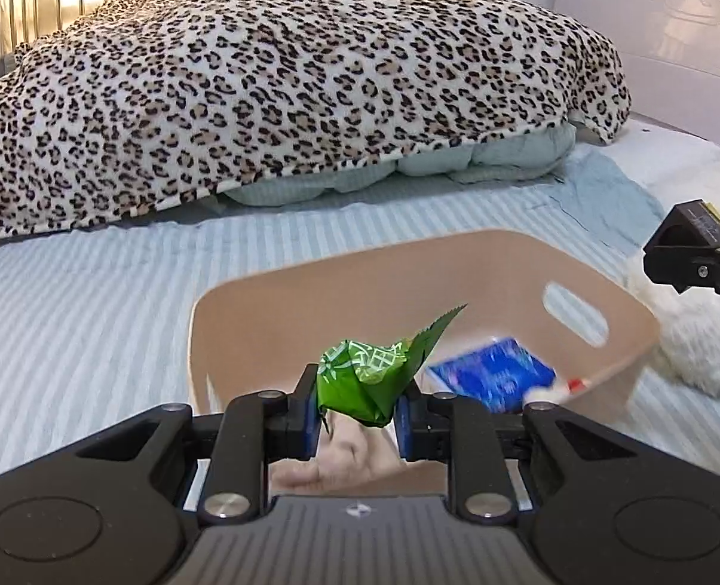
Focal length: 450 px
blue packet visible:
True
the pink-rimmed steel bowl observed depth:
No pink-rimmed steel bowl in this image
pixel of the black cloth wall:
Black cloth wall not visible
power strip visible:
False
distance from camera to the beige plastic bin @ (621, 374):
0.234 metres
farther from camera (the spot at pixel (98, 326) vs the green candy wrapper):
The spot at pixel (98, 326)
